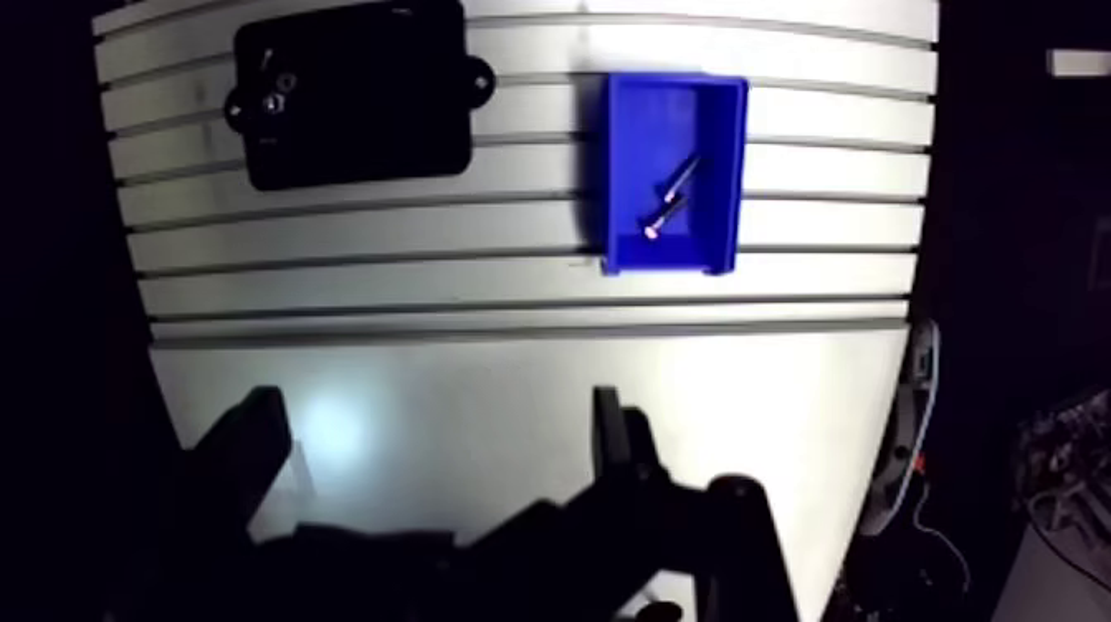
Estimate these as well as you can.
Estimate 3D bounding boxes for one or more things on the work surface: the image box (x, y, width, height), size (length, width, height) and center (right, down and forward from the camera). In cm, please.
- blue plastic bin: [603, 74, 144, 201]; [16.0, 9.7, 6.6]; [9.2, -10.9, 49.2] cm

